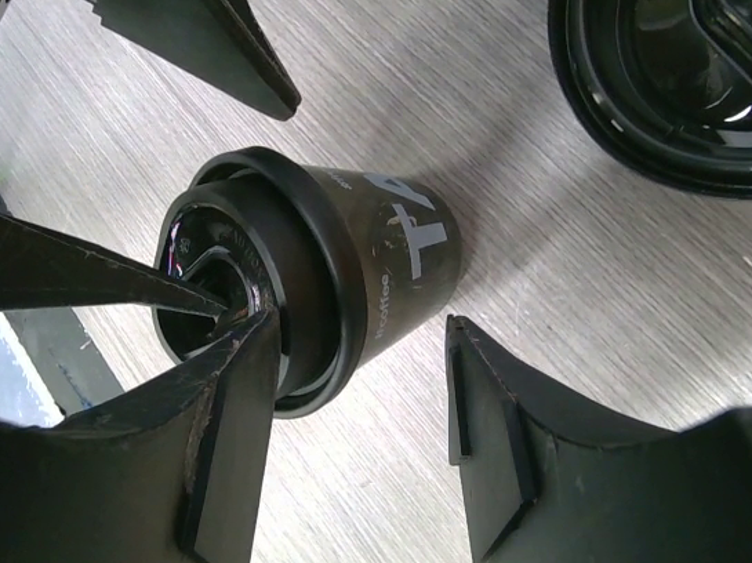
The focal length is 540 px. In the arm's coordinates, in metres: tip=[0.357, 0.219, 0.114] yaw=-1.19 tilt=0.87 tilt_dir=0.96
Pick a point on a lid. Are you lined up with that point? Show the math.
Lid: pixel (680, 28)
Spot straight below the gripper: (368, 323)
Offset right in the picture ~ 0.067 m
Offset up in the picture ~ 0.076 m
Picture right, in the arm's axes = (cos(yaw), sin(yaw)) = (cos(-1.19), sin(-1.19)) = (0.372, -0.928)
Picture up, in the arm's axes = (-sin(yaw), cos(yaw)) = (0.928, 0.372)
Move = offset right * picture right + offset up * picture up = 0.067 * (0.372, -0.928) + 0.076 * (0.928, 0.372) = (0.095, -0.034) m
New position = tip + move = (0.357, 0.219) + (0.095, -0.034) = (0.452, 0.185) m
Distance to move = sqrt(0.095**2 + (-0.034)**2) = 0.101 m
Lined up (within 0.02 m)? 0.101 >= 0.02, so no
